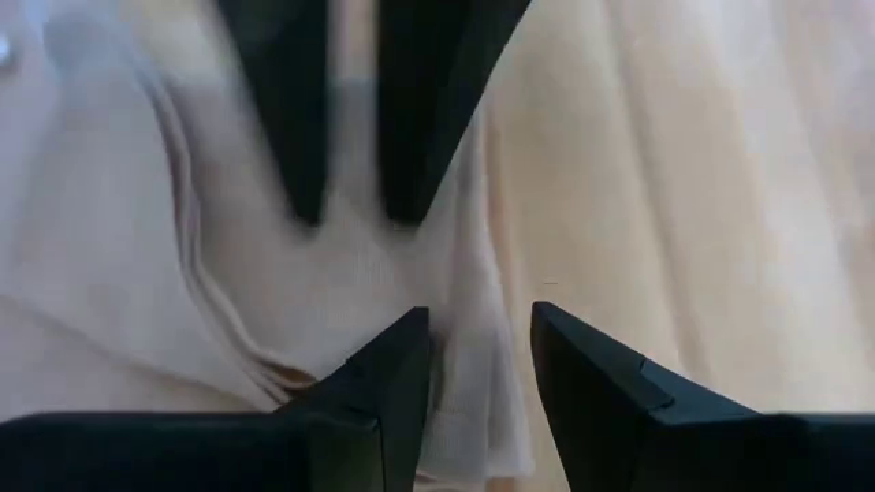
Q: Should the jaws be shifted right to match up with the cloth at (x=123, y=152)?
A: no
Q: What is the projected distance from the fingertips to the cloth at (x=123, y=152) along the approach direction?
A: 3.4 cm
